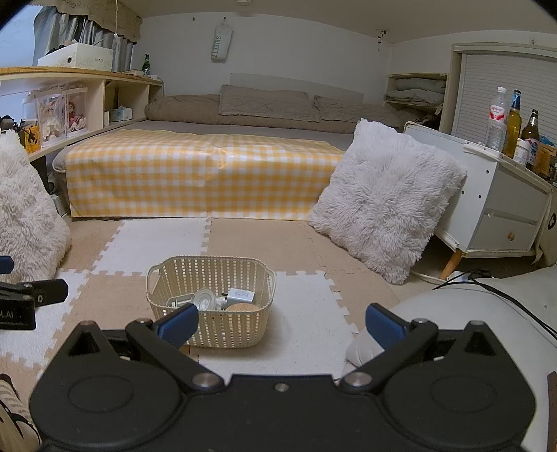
<question>the depth at the point at x=281, y=170? Roughly is fine.</question>
<answer>73 cm.</answer>
<question>Given 390 cm, is the point at x=231, y=125 nearer the camera than that? Yes or no?</question>
<answer>Yes.</answer>
<question>Has the point at x=94, y=285 got more than 110 cm of space between it and the camera? Yes or no?</question>
<answer>No.</answer>
<question>Could you estimate how far the point at x=326, y=96 is from the camera? Roughly is fine.</question>
<answer>It's 196 cm away.</answer>
<question>How far is it from the point at x=281, y=170 over to the point at x=231, y=125? Roughly is fine.</question>
<answer>Roughly 112 cm in a straight line.</answer>
<question>Depth to the point at x=438, y=115, please. Roughly is fine.</question>
<answer>Close to 144 cm.</answer>
